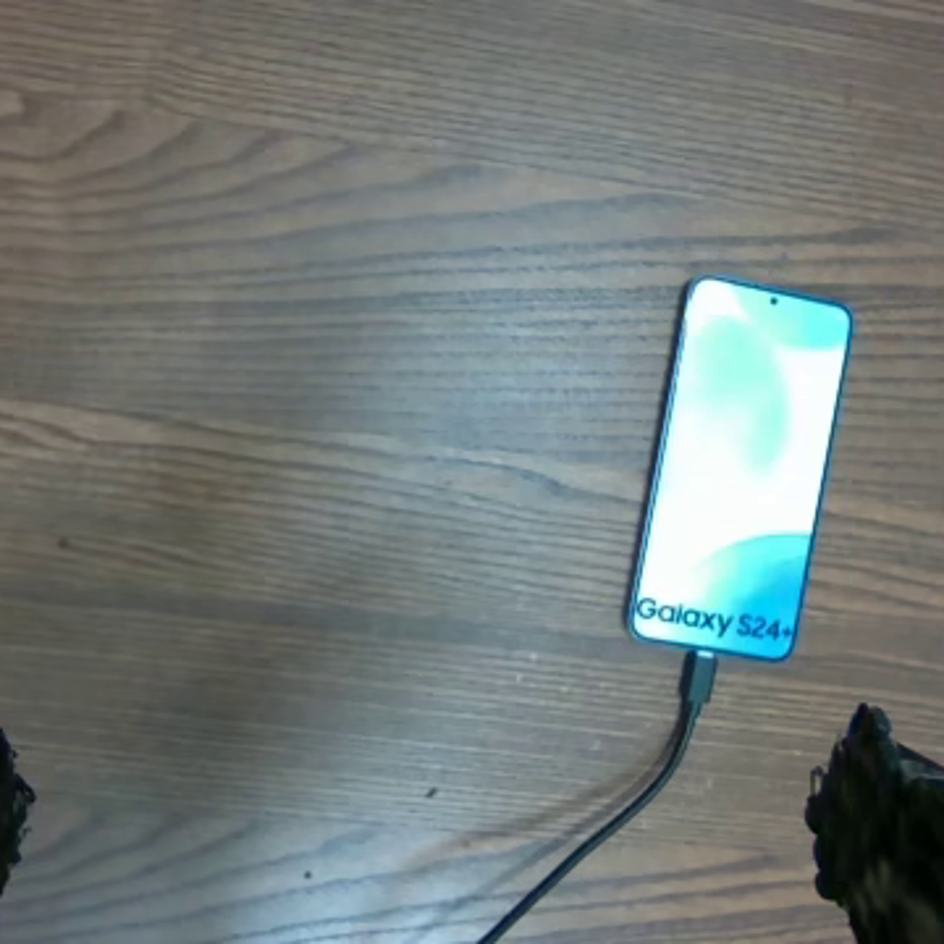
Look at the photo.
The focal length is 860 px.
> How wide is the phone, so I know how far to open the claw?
about 7.6 cm
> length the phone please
about 15.6 cm
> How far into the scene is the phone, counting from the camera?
about 36.4 cm
